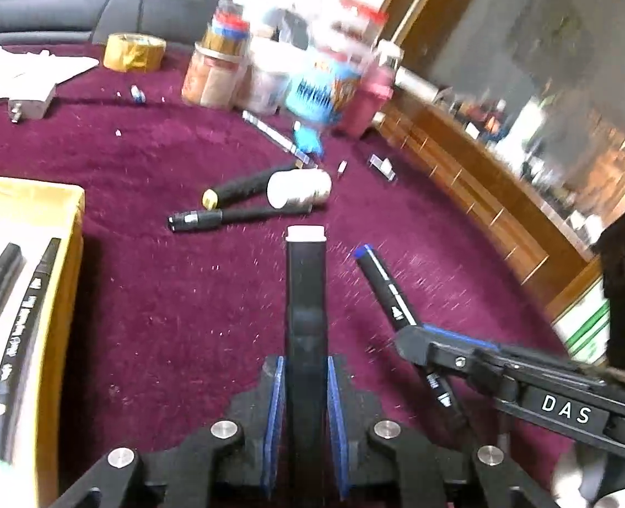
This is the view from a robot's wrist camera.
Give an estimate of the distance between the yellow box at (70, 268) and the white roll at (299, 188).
About 22.0 centimeters
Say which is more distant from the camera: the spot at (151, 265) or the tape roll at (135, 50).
The tape roll at (135, 50)
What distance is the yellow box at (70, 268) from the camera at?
About 14.9 centimeters
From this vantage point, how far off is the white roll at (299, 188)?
About 32.2 centimeters
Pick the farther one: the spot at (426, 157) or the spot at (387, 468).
The spot at (426, 157)
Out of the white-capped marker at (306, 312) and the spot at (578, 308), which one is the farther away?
The spot at (578, 308)
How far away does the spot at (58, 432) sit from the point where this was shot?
About 10.8 centimeters
